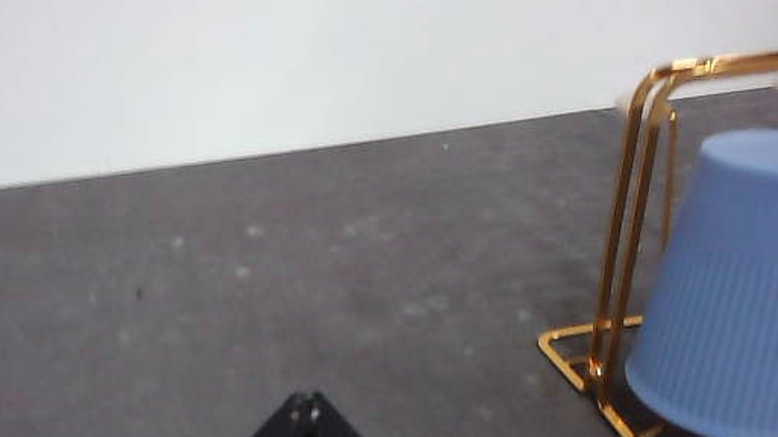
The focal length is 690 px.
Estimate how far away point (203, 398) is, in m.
0.386
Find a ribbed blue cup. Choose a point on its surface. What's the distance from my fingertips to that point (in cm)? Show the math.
Where the fingertips would meet: pixel (305, 416), depth ≈ 13.3 cm
Ribbed blue cup: pixel (704, 363), depth ≈ 26.7 cm
Forward = object depth - fingertip depth = 26.7 - 13.3 = 13.4 cm
Right of the fingertips ≈ 15.4 cm
Down from the fingertips ≈ 0.6 cm
Distance = √(forward² + right² + down²) = √(13.4² + 15.4² + 0.6²) = 20.4 cm
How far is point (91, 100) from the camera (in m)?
0.693
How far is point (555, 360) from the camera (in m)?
0.388
